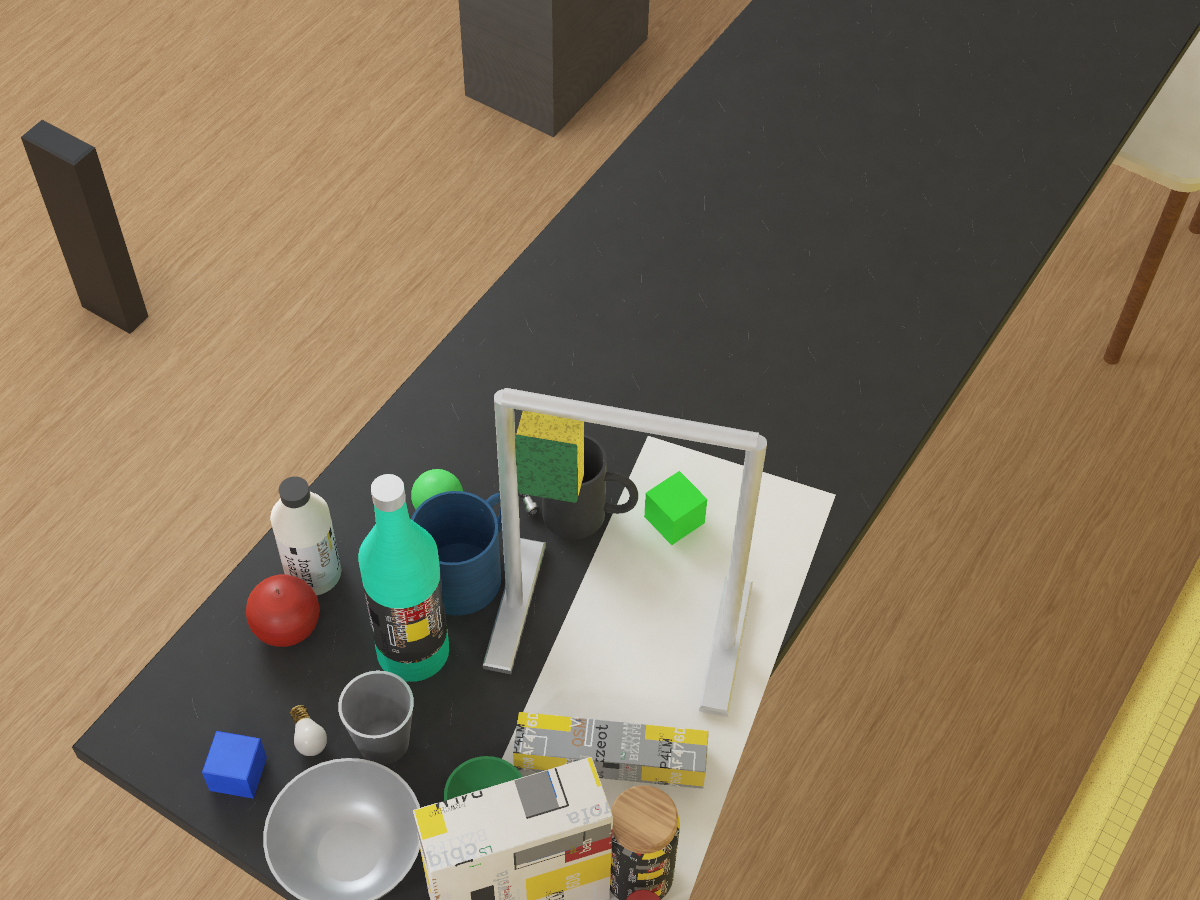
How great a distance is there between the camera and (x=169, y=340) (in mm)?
3010

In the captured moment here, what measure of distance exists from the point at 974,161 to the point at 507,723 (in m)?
0.994

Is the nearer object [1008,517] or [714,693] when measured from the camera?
[714,693]

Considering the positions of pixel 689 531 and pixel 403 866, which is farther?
pixel 689 531

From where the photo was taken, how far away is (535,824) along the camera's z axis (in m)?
1.462

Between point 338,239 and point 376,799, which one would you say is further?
point 338,239

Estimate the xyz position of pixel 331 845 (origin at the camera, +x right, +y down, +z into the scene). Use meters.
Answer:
(-0.260, 0.384, 1.650)

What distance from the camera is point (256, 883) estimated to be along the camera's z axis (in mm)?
2434

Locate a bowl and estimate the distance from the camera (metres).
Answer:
(342, 831), 1.658 metres

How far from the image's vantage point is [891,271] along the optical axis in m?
2.095

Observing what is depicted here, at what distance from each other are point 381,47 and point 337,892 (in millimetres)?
2229

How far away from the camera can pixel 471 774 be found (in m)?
1.683

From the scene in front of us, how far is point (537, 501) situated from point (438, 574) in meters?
0.267

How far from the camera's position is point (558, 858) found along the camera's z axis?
1503mm

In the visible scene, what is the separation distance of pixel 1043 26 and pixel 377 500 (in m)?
1.326

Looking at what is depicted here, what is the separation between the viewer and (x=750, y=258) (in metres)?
2.104

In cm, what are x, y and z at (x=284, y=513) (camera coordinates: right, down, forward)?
(-31.8, 6.4, 171.6)

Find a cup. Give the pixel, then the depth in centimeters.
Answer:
(378,715), 172.1 centimeters

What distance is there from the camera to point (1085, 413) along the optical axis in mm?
2942
